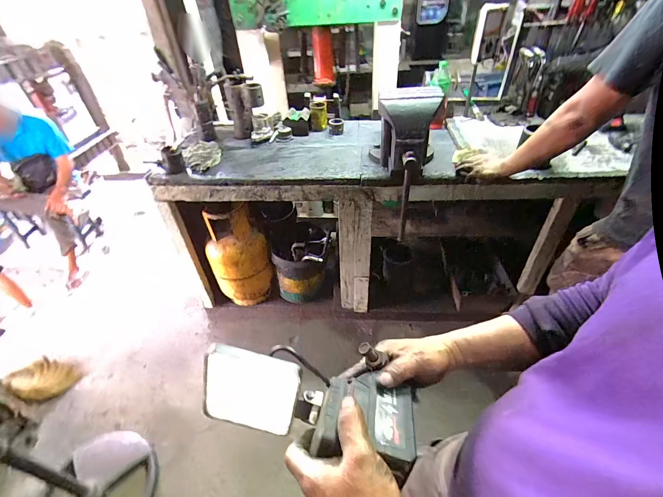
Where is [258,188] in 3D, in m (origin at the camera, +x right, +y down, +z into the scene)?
(-0.281, -0.232, 1.220)

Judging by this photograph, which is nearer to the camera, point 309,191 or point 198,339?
point 309,191

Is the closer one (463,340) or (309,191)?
(463,340)

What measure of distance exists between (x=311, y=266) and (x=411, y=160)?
0.698m

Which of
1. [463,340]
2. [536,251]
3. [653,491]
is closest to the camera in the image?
[653,491]

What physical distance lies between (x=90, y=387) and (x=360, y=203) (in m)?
1.515

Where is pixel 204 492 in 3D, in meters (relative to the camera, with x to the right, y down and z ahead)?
(-0.464, 0.895, 1.160)

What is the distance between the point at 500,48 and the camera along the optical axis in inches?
51.64

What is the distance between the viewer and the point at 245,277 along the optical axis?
59.99 inches

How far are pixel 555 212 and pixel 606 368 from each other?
3.921ft

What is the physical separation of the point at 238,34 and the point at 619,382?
1816 mm

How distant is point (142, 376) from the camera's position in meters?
1.495

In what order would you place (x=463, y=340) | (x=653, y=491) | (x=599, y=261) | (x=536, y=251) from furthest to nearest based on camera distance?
(x=536, y=251) > (x=599, y=261) > (x=463, y=340) > (x=653, y=491)

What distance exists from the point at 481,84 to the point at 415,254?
94.5 cm

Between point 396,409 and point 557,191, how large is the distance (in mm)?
1127

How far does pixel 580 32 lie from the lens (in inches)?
47.56

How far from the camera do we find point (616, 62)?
686 millimetres

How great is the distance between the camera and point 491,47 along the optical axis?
1.271 metres

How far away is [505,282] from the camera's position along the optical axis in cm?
156.4

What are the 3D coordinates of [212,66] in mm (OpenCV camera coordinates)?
(-526, -810, 1403)

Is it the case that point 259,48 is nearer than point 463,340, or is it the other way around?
point 463,340

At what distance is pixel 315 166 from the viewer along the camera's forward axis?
1.266 m

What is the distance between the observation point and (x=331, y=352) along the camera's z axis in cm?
168.3
